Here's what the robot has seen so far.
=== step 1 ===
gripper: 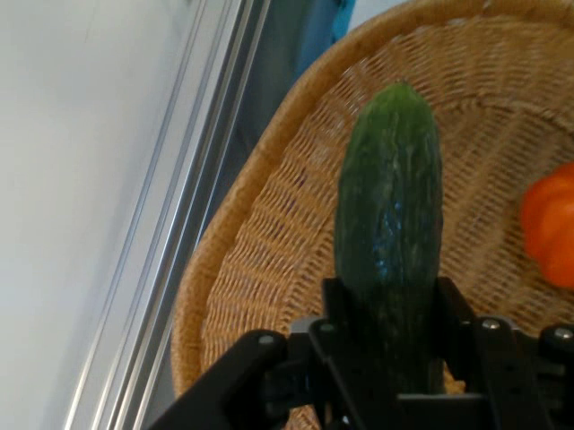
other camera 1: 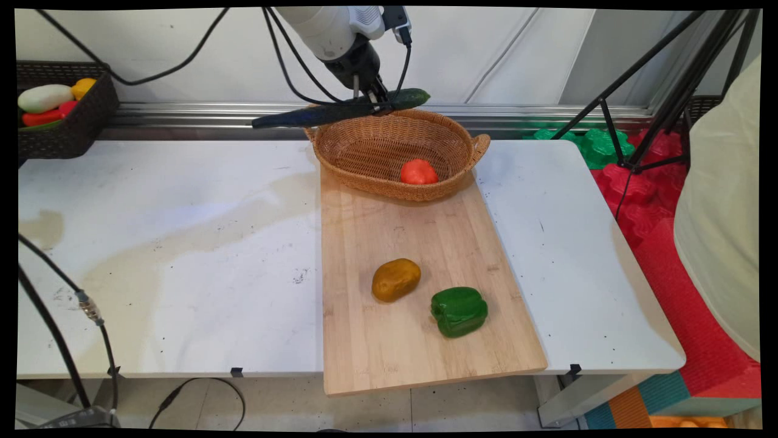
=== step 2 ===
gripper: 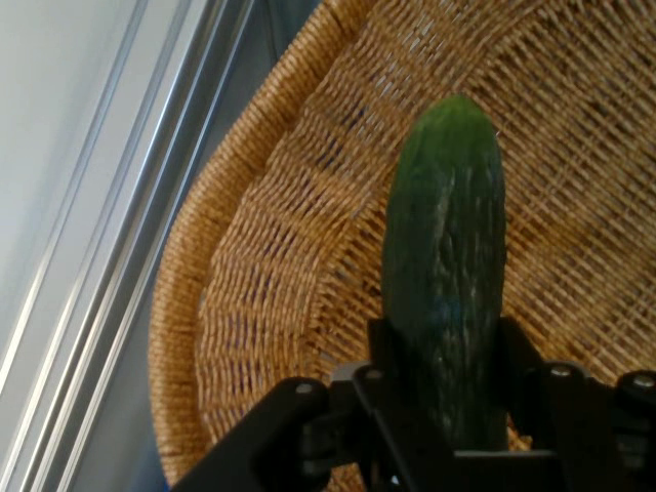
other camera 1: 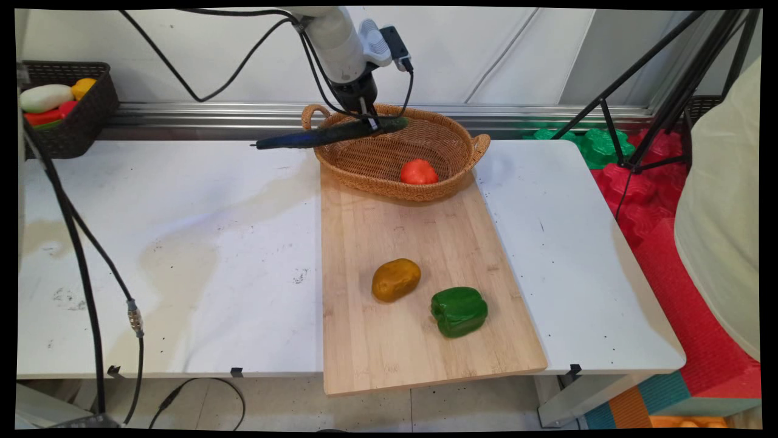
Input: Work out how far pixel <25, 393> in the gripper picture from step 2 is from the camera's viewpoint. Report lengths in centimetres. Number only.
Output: 40.0
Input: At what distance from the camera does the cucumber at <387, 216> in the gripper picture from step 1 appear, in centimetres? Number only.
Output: 15.9
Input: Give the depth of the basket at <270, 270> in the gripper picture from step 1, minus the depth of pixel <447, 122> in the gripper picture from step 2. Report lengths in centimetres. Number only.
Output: 23.5
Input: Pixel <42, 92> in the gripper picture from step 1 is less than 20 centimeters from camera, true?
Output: No
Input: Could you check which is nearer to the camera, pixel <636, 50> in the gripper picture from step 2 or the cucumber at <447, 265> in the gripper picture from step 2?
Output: cucumber at <447, 265> in the gripper picture from step 2
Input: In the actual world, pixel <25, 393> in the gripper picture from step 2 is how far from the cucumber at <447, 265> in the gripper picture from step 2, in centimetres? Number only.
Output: 34.1
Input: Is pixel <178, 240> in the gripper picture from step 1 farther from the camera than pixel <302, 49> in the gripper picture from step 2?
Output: Yes
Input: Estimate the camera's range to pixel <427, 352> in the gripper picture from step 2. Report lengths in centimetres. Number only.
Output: 16.2
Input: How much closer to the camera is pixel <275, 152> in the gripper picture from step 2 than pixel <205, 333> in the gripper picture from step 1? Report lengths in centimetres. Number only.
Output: 11.0
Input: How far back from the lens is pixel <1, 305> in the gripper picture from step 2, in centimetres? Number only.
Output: 39.6
